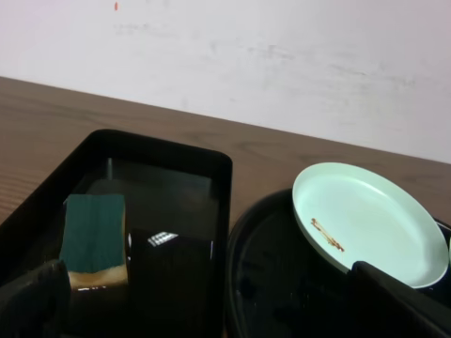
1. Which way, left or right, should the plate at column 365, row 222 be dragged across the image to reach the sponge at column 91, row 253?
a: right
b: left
b
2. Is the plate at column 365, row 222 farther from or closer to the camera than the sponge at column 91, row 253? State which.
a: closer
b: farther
b
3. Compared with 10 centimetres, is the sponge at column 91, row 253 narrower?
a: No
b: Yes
b
